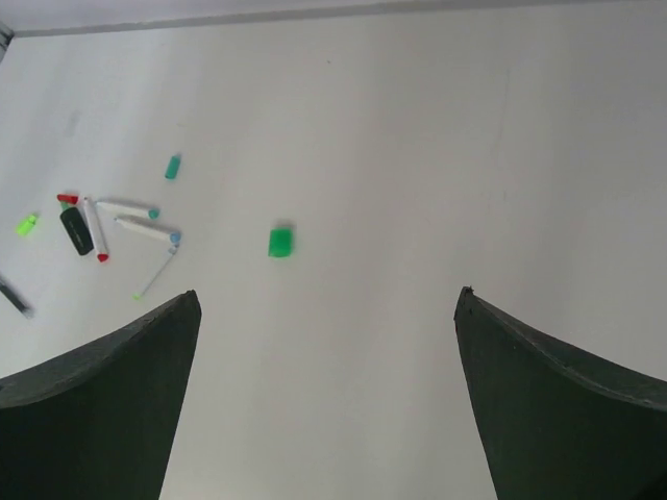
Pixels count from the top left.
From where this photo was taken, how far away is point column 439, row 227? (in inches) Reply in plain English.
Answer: Point column 439, row 227 sits 18.8 inches from the camera.
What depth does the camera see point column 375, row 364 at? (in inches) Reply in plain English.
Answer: From the viewpoint of this photo, point column 375, row 364 is 17.7 inches away.
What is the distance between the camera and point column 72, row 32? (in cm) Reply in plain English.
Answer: In this image, the depth of point column 72, row 32 is roughly 78.2 centimeters.
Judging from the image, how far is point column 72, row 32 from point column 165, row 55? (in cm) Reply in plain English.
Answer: Going straight from point column 72, row 32 to point column 165, row 55 covers 23.4 centimeters.
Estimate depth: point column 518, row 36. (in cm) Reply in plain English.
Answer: Point column 518, row 36 lies at roughly 52.5 centimeters from the camera.
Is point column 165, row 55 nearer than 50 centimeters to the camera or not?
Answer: No.
